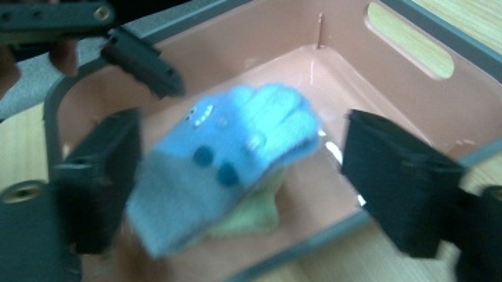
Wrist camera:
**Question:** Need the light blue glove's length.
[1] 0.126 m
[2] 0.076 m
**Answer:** 1

